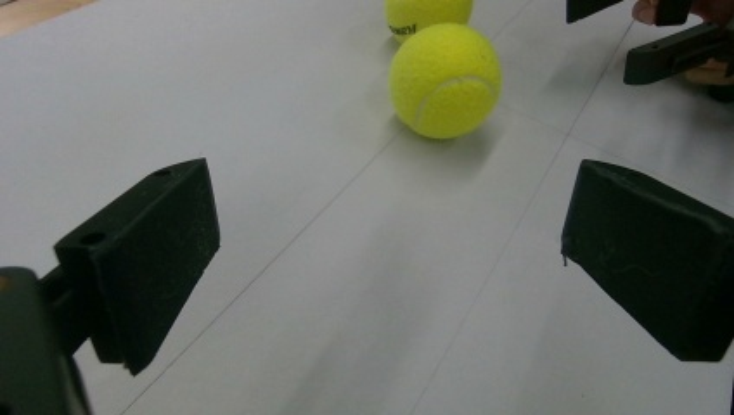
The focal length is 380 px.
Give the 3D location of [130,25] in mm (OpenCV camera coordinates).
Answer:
(-190, -148, 301)

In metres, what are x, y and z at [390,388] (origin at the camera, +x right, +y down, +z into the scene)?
(0.010, 0.073, 0.150)

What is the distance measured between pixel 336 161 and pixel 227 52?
0.141 m

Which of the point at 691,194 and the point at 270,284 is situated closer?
the point at 270,284

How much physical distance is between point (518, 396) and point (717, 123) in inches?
10.57

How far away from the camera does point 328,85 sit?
26.9 cm

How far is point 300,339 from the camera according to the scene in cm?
15.9

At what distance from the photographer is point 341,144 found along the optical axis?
233 millimetres

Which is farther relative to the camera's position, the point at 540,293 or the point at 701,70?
the point at 701,70

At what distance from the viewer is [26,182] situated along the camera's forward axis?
19.8 cm

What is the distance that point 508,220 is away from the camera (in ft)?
0.677

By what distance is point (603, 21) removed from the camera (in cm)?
35.1

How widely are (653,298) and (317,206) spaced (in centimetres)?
15.7

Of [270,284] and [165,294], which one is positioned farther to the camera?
[270,284]

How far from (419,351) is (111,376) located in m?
0.123

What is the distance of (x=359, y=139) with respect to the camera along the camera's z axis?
0.779 ft

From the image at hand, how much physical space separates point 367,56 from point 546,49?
6.15 inches

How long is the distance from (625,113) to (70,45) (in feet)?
1.361

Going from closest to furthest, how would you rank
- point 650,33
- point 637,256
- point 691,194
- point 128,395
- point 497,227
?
point 637,256 < point 128,395 < point 497,227 < point 691,194 < point 650,33

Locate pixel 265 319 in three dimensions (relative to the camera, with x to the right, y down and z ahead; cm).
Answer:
(-4.3, 4.9, 16.4)

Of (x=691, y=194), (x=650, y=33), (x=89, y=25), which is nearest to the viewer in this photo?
(x=691, y=194)

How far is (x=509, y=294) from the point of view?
179 millimetres

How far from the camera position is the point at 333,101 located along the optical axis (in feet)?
0.849
